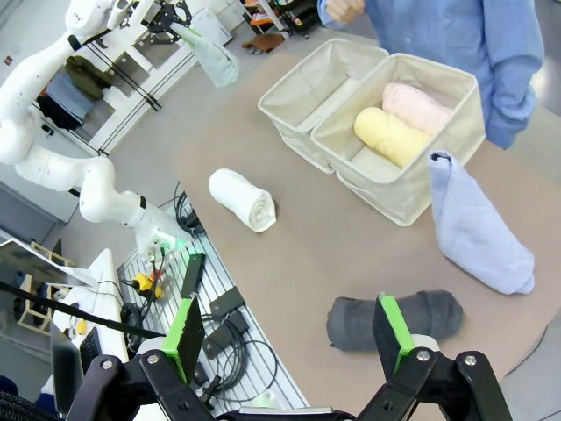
Query: Depth difference? the point at (96, 85) vs. the dark grey roll at (435, 314).
Result: Roughly 2.958 metres.
Query: which of the point at (6, 224) and the point at (452, 151) does the camera see from farther away
Result: The point at (6, 224).
Query: I'm trying to tell which is farther from the camera, the point at (81, 266) or the point at (368, 88).
Result: The point at (81, 266).
Query: Tell me the distance from the viewpoint to the point at (465, 75).
Result: Roughly 0.468 metres.
Query: Tell me if the point at (453, 331) is nearer to the camera than 0.31 metres. Answer yes or no.
Result: No.
